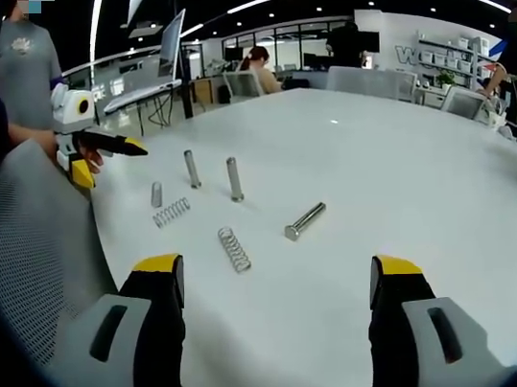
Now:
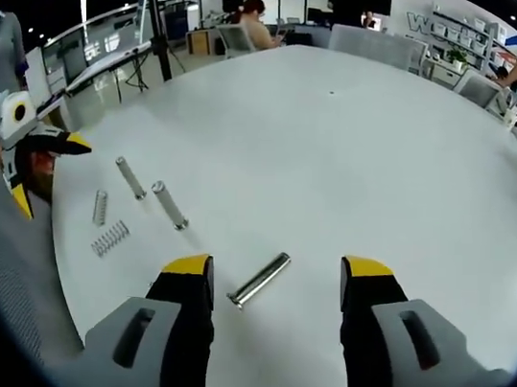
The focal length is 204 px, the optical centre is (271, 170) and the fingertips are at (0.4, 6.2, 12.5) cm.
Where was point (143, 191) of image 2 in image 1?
[199, 181]
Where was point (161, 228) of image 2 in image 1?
[219, 202]
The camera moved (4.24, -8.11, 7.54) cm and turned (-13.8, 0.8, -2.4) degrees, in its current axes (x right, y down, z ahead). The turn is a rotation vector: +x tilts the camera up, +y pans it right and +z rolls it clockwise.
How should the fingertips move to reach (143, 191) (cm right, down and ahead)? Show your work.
Same point in image 1: (199, 181)
Lens distortion: noticeable, but triangulation still works here
With the camera's turn undone = (199, 181) rotated by (13.8, -0.8, 2.4) degrees = (195, 128)
Parallax in y = 128 - 191 = -63 px
Pixels from centre = 128 - 170 = -42 px
Depth = (focal length * move down - pixels from centre * move ahead) / parallax = (204 * (-8.11) - (-42) * 7.54) / (-63) = (-1654.44 - (-316.68)) / (-63) = -1337.76 / (-63) = 21.2 cm
Right of the camera: about -15.6 cm
Down from the camera: about 2.5 cm
From the fingertips = (right, down, depth) - fingertips = (-15.6, 2.5, 21.2) - (0.4, 6.2, 12.5) = (-16.0, -3.7, 8.7) cm
Between the fingers? no
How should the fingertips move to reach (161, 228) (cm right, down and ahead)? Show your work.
Same point in image 1: (219, 202)
Lens distortion: too large to triangulate
Estimated depth: about 18.0 cm
Right of the camera: about -11.2 cm
Down from the camera: about 5.9 cm
From the fingertips = (right, down, depth) - fingertips = (-11.2, 5.9, 18.0) - (0.4, 6.2, 12.5) = (-11.6, -0.3, 5.5) cm
Between the fingers? no
